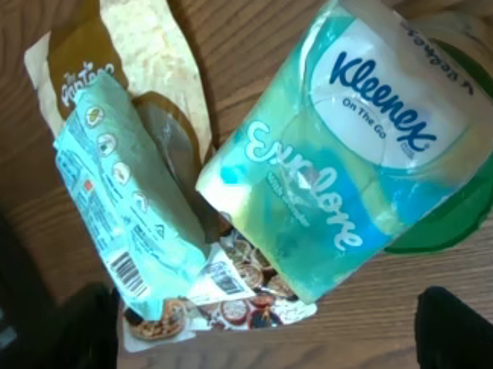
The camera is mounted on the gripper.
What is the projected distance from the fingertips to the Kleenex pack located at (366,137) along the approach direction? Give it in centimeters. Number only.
3.4
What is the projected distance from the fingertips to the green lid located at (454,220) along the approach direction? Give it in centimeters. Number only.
4.7
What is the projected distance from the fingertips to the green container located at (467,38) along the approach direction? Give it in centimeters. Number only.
8.6
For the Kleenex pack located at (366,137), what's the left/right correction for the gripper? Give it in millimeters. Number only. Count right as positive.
21
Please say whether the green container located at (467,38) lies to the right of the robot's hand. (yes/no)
yes
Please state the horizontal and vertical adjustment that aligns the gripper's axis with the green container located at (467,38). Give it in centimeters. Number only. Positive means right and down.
6.1, -3.2
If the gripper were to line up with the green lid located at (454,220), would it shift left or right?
right
